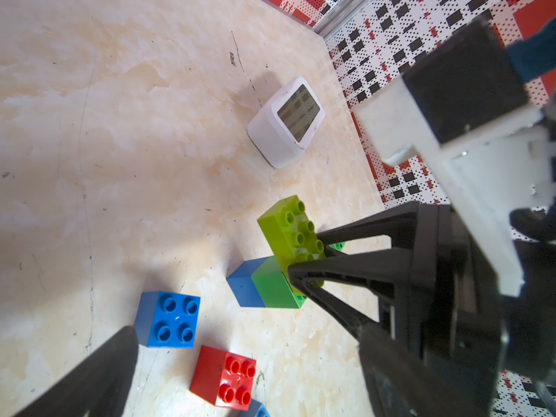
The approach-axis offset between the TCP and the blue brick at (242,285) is 106 mm.
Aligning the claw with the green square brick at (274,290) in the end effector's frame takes 22 mm to the right and 60 mm down.
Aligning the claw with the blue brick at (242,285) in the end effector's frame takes 5 mm to the left and 76 mm down.
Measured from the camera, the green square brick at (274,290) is 196 mm away.
